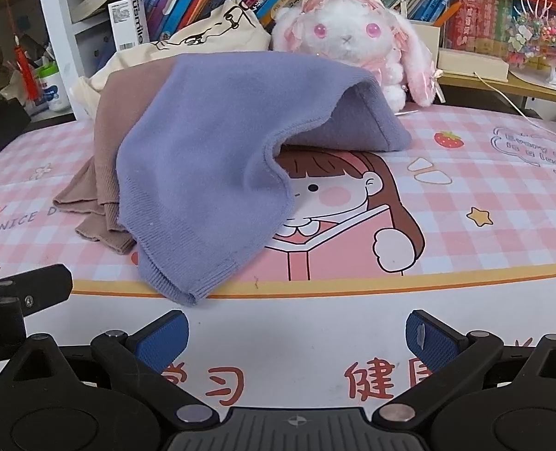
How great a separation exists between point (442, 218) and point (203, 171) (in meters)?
0.21

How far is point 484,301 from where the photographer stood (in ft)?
0.66

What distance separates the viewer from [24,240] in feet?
0.95

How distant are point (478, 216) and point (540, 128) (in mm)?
276

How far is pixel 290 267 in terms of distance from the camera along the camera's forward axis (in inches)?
9.46

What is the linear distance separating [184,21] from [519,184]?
1.687 ft

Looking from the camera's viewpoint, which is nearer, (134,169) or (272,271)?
(272,271)

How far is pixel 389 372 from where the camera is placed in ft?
0.58

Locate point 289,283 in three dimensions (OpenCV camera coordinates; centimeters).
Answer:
(0.8, 3.9, 23.0)

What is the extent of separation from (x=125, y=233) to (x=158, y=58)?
29.2 centimetres

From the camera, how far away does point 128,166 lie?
280 millimetres

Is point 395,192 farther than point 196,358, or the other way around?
point 395,192

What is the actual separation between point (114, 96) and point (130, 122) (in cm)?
4.5

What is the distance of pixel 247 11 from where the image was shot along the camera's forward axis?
431mm

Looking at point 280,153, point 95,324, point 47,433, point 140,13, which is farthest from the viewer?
point 140,13

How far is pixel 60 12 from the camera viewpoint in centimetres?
36.9

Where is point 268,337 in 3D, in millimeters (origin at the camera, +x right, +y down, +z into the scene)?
(-6, 68, 201)

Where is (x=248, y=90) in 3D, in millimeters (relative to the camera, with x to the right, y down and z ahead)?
(-26, -114, 276)

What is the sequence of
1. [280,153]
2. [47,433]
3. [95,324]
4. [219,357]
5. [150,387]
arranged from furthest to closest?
[280,153] → [95,324] → [219,357] → [150,387] → [47,433]

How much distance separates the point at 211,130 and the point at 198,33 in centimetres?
25.6

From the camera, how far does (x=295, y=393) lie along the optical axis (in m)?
0.17

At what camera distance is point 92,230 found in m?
0.28

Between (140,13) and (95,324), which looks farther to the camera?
(140,13)
